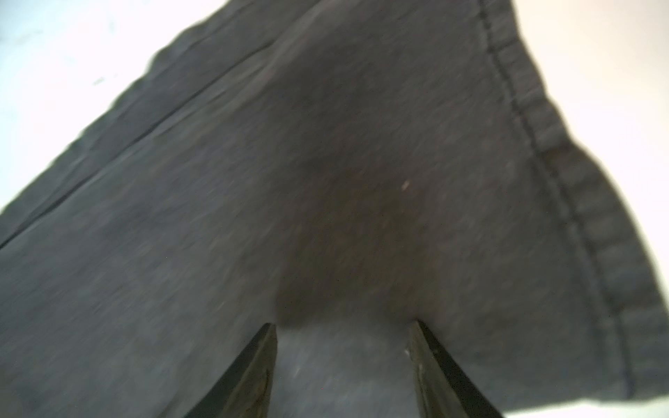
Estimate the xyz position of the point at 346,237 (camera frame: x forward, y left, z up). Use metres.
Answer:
(0.103, -0.003, -0.014)

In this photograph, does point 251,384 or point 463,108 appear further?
point 463,108

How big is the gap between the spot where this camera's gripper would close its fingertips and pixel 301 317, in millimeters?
18

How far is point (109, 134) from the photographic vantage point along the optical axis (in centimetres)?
11.7

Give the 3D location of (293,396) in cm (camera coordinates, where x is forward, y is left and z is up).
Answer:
(10.0, 2.0, -7.7)

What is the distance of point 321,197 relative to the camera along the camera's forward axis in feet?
0.346

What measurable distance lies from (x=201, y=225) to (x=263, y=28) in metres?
0.091

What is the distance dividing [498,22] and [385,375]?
14.4 cm

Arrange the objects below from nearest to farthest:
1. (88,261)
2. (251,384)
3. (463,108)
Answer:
(251,384) → (463,108) → (88,261)

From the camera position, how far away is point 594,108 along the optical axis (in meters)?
0.100

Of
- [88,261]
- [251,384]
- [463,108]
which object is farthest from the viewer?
[88,261]

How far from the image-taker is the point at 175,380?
0.361 feet

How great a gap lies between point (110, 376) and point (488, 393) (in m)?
0.169

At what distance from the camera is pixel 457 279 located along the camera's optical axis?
94 mm

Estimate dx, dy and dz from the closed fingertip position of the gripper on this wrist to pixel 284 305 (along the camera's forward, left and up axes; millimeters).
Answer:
(10, 24, 8)

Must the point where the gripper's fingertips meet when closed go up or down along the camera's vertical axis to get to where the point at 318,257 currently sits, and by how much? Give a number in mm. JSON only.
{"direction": "up", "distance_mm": 28}

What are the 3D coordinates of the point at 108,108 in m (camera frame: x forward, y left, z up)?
(0.117, 0.116, 0.044)

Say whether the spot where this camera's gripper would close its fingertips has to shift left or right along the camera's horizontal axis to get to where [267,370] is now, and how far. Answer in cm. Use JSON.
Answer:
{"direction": "left", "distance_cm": 2.5}

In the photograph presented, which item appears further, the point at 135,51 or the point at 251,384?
the point at 135,51

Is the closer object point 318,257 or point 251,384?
point 251,384

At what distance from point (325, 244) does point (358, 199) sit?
0.076ft

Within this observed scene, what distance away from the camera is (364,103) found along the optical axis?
10.3 centimetres

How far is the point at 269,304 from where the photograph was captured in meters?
0.105

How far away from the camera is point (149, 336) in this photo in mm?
112

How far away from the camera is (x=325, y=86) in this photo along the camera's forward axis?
10.6 cm

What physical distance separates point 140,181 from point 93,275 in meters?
0.050

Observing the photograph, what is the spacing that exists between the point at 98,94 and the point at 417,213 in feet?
0.535
